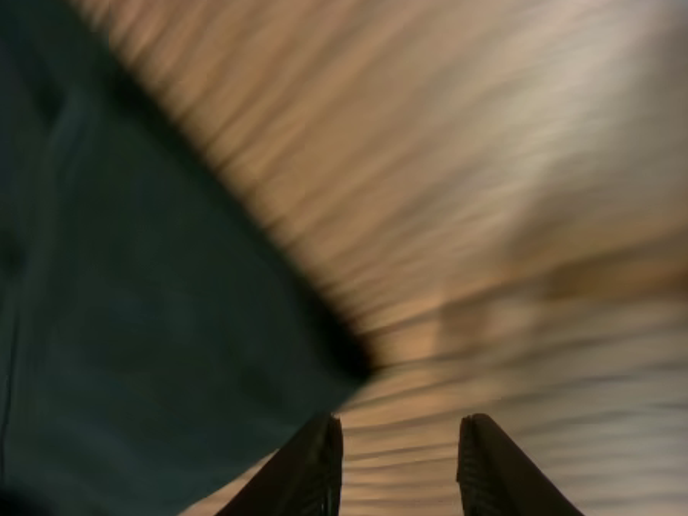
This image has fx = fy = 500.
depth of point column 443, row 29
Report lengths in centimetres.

9.8 centimeters.

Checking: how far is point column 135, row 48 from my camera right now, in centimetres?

15.1 centimeters.

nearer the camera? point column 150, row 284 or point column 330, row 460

Point column 330, row 460.

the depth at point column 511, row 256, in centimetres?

10.6 centimeters.

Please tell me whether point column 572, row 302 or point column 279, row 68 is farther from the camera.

Point column 279, row 68.

